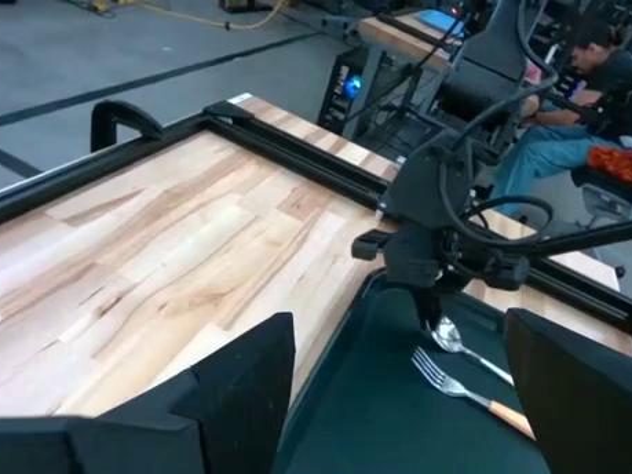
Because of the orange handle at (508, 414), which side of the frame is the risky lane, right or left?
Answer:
right
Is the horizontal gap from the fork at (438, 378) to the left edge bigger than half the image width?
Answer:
yes
